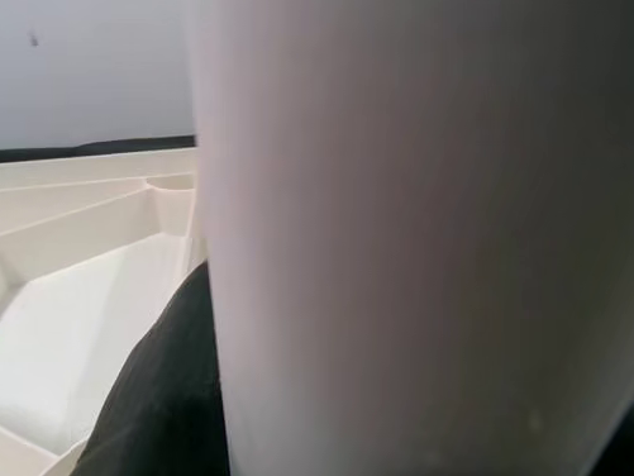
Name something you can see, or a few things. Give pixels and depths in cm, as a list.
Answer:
- leg [442,206]: 4.7 cm

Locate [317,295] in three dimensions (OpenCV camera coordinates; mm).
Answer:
(0, 6, 54)

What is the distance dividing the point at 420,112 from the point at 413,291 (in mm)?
18

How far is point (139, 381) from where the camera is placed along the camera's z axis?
0.208ft

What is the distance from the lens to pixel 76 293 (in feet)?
0.86

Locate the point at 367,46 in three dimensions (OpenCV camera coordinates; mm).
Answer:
(4, -17, 44)

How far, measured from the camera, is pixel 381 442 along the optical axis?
0.194 feet

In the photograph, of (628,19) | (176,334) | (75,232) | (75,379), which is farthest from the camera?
(75,232)

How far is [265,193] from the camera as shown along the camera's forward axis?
5.3 centimetres

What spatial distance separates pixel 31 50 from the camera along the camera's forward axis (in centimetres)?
46.5

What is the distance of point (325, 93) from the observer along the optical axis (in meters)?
0.05

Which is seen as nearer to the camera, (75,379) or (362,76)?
(362,76)

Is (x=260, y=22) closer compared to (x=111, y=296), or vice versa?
(x=260, y=22)

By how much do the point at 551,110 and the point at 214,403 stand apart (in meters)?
0.05

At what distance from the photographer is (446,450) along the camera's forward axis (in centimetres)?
5.9

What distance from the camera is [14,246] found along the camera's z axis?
0.902 ft

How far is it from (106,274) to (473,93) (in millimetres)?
266

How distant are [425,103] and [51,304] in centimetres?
25.8
